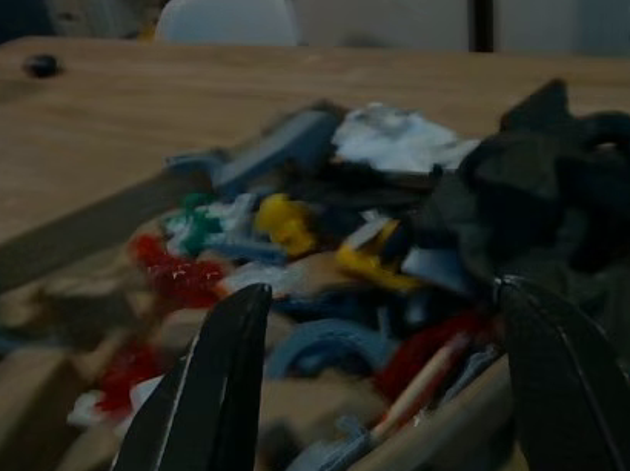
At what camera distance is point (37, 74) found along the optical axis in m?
0.926

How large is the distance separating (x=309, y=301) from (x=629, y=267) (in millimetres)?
139

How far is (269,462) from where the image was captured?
0.224 meters

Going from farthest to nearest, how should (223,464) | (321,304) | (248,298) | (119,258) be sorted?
1. (119,258)
2. (321,304)
3. (248,298)
4. (223,464)

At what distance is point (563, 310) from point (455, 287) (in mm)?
147

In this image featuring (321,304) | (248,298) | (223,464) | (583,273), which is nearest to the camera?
(223,464)

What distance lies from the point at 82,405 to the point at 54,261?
13.2cm

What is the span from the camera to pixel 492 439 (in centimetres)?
24.1

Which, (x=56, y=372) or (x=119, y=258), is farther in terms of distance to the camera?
(x=119, y=258)

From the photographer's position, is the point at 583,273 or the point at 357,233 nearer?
the point at 583,273

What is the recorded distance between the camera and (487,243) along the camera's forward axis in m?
0.225

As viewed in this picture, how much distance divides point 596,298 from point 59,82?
0.878 meters

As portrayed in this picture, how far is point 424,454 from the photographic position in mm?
216

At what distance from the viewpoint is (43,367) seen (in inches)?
11.11

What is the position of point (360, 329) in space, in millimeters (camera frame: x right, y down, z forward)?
(20, 41, 273)

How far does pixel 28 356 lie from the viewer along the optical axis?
11.42 inches

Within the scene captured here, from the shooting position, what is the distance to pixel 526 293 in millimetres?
98

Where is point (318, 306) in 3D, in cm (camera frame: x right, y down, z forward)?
(0.2, 3.3, 29.0)

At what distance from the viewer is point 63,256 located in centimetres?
39.1

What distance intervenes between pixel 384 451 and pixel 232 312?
0.449 ft

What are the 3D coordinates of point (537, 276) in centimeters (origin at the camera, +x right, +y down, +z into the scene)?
(7.6, 1.4, 21.0)

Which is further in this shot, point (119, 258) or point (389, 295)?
point (119, 258)

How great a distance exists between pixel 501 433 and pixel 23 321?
262 mm
